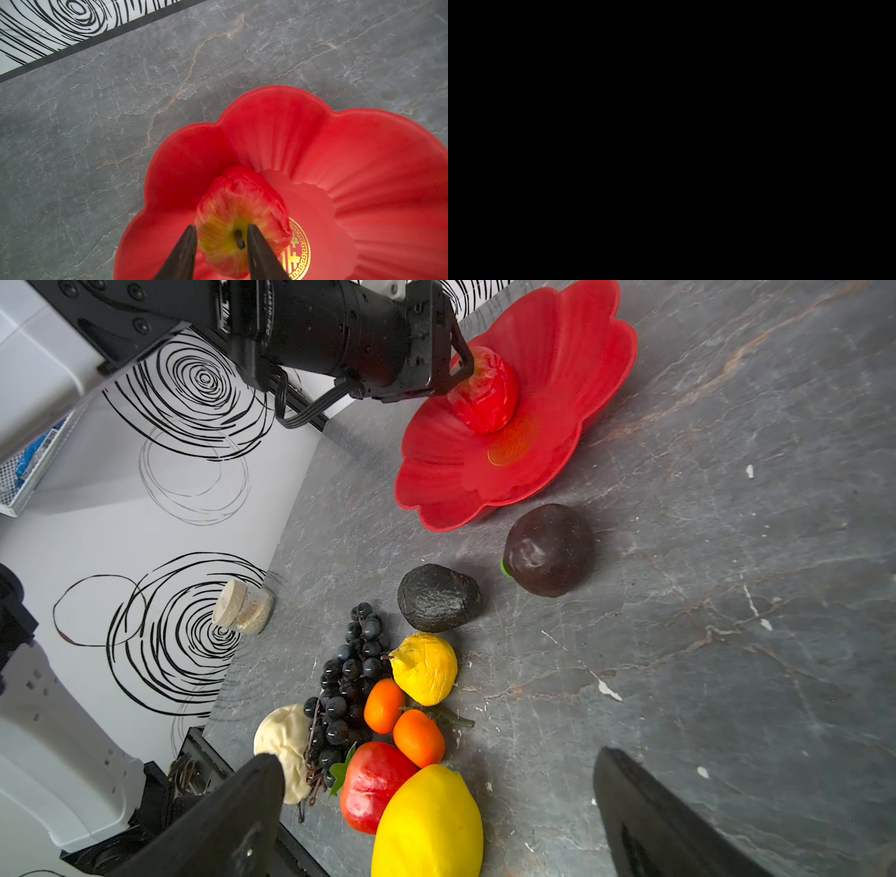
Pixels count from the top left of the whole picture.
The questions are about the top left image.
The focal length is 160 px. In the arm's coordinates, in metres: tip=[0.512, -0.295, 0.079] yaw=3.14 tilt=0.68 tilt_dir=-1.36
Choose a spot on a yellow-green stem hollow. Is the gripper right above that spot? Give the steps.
Yellow-green stem hollow: at (232, 229)
Going straight down, the gripper lands at: (221, 232)
Offset right in the image ≈ 0.007 m
Offset up in the image ≈ 0.002 m
Image right, in the arm's axes = (cos(yaw), sin(yaw)) = (cos(3.14), sin(3.14)) = (-1.000, 0.002)
Image up, in the arm's axes = (-sin(yaw), cos(yaw)) = (-0.002, -1.000)
Move = offset right × image right + offset up × image up = 0.007 × (-1.000, 0.002) + 0.002 × (-0.002, -1.000) = (-0.007, -0.002) m
New position = tip + move = (0.512, -0.295) + (-0.007, -0.002) = (0.505, -0.297) m
Length of the move = √((-0.007)² + (-0.002)²) = 0.007 m
Lined up (within 0.02 m)? 0.007 < 0.02, so yes
